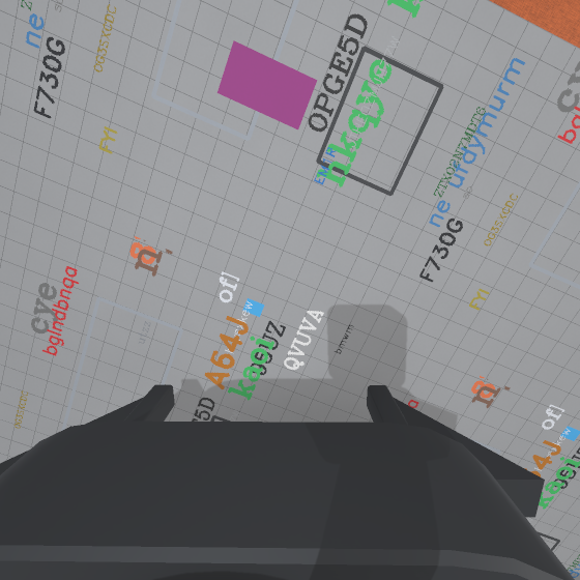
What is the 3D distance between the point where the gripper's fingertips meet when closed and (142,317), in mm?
69

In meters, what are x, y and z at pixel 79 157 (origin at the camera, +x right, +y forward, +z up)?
(-0.086, 0.115, 0.054)

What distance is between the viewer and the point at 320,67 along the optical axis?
0.351 ft

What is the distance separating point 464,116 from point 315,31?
2.58 inches

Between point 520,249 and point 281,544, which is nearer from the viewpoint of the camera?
point 281,544

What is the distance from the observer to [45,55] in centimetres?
10.7

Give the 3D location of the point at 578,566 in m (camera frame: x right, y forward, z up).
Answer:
(0.166, 0.162, -0.159)

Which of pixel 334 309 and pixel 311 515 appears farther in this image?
pixel 334 309

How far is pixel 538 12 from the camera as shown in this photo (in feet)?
2.100

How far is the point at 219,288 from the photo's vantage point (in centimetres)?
12.6

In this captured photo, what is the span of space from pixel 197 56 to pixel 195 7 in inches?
0.61

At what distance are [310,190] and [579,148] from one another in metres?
0.109

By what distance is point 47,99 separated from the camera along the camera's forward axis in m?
0.110

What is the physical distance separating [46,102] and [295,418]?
0.173m

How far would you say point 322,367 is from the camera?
0.442 feet

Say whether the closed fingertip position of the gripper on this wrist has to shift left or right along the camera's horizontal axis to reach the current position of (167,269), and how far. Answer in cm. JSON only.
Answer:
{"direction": "left", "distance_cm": 4.6}

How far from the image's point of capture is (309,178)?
0.116 metres

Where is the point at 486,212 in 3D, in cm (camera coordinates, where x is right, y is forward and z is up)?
(8.3, 11.8, 3.3)

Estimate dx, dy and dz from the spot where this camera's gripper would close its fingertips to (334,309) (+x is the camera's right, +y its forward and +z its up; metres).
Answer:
(0.028, 0.010, 0.036)

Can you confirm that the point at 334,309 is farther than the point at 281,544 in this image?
Yes

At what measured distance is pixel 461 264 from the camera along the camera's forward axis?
0.123 meters

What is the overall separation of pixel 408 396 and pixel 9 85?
0.705ft

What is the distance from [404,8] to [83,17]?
0.118m

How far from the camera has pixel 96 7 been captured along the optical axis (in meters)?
0.103
